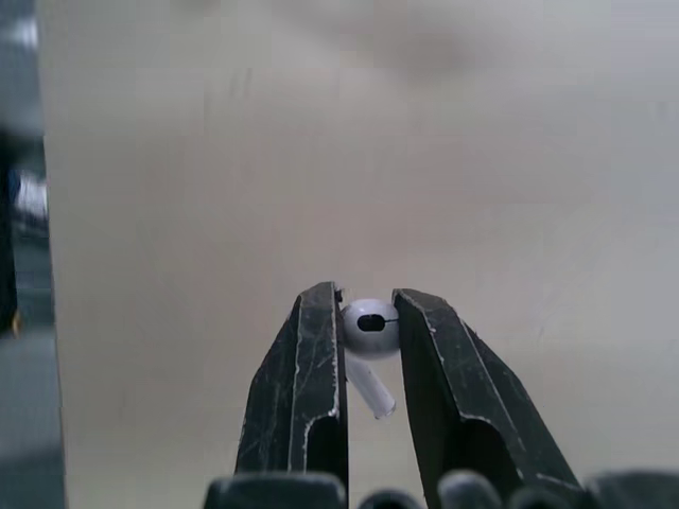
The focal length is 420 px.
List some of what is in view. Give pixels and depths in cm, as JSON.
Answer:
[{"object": "white earbud", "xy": [369, 328], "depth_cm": 9.4}]

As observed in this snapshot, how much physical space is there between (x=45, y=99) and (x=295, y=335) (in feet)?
0.531

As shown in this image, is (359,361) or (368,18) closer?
(359,361)

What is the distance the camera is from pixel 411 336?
0.275 ft

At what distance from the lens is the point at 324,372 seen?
2.54 inches

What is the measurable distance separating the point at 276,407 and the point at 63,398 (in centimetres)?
11.0

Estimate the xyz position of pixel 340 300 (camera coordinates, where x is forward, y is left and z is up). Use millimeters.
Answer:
(93, 0, -10)

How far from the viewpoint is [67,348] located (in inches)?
5.43

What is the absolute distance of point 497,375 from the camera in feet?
0.214

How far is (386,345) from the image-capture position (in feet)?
0.307

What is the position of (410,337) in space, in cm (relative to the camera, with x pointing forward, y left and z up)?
(8.4, -1.4, -1.7)

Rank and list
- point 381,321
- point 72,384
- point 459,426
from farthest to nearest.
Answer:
1. point 72,384
2. point 381,321
3. point 459,426

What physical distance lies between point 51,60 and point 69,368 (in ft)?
0.409

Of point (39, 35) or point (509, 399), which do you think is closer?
point (509, 399)

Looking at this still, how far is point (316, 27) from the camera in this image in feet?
0.553

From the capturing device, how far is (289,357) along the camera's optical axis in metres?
0.068

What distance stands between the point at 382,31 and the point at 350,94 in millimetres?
32

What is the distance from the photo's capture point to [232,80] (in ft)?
0.537
